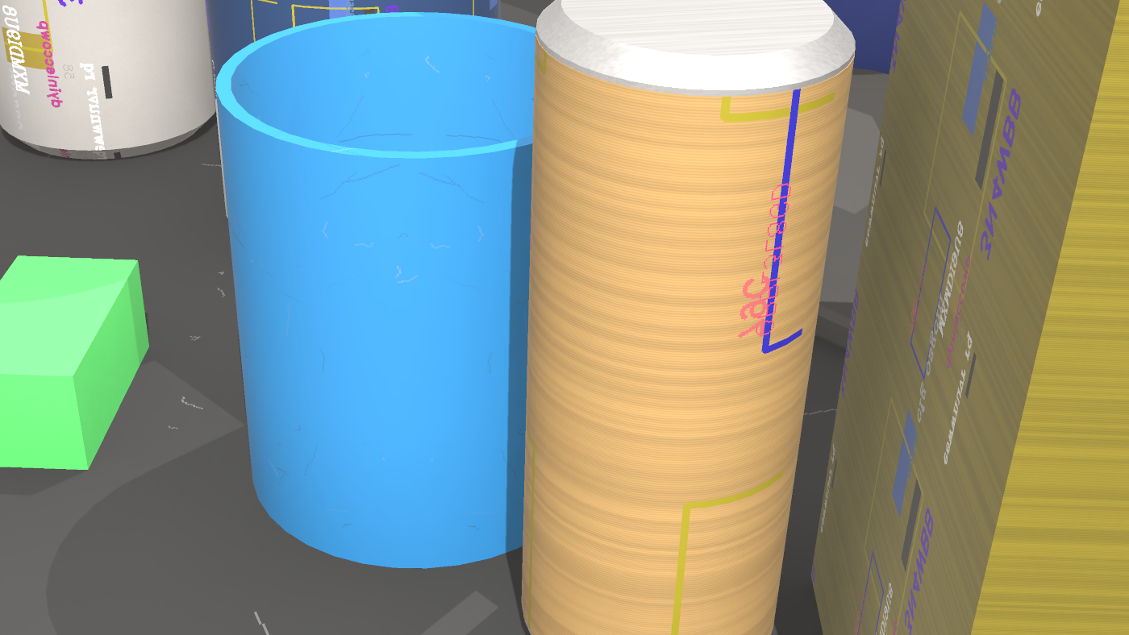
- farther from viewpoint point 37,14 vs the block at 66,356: point 37,14
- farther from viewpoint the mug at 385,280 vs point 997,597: the mug at 385,280
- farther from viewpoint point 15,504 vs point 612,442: point 15,504
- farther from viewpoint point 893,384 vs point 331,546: point 331,546
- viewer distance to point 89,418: 0.347 meters
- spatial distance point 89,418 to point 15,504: 0.026 meters
